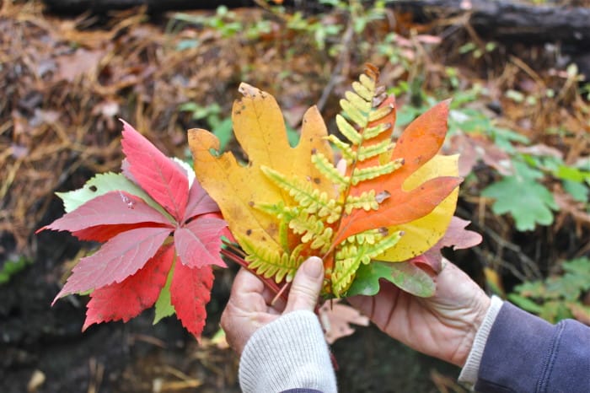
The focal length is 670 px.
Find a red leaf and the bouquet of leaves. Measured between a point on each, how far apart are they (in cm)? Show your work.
Red leaf: at (414, 159), depth ≈ 54.5 cm
Bouquet of leaves: at (270, 207), depth ≈ 55.4 cm
Difference across the image ≈ 12.3 cm
Depth difference = 55.4 - 54.5 = 0.9 cm
Total distance = sqrt(difference across the image^2 + depth difference^2) = sqrt(12.3^2 + 0.9^2) = 12.3 cm
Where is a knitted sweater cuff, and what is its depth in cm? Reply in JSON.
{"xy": [480, 343], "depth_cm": 66.4}
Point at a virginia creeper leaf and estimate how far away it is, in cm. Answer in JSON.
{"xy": [144, 238], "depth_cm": 52.3}
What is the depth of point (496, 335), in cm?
65.5
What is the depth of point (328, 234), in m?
0.564
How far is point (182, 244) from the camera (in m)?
0.519
